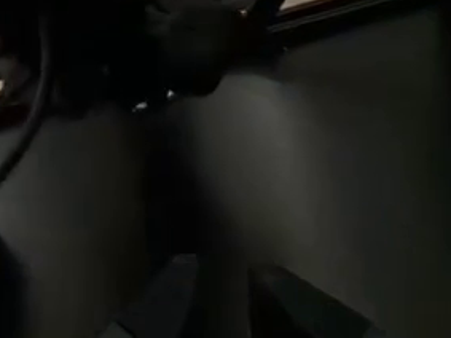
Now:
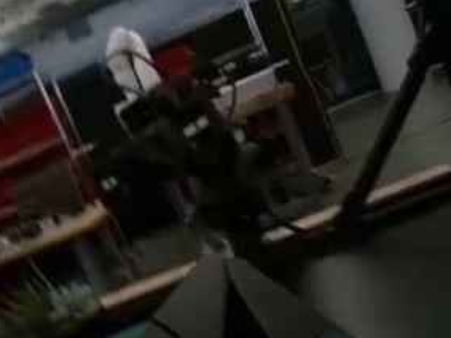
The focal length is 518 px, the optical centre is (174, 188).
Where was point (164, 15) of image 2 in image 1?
out of view
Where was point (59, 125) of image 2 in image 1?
out of view
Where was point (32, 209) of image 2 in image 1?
out of view
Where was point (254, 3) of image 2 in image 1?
out of view
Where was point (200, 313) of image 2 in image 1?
on the gripper
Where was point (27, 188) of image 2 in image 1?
out of view
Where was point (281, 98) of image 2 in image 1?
out of view
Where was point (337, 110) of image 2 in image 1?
out of view
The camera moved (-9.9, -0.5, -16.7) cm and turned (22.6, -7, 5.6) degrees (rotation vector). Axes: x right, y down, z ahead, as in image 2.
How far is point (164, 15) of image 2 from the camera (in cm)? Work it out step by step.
Same point in image 1: out of view, so can't triangulate
Depth ≈ 432.4 cm
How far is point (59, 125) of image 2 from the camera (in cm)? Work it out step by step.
Same point in image 1: out of view, so can't triangulate
Depth ≈ 356.3 cm
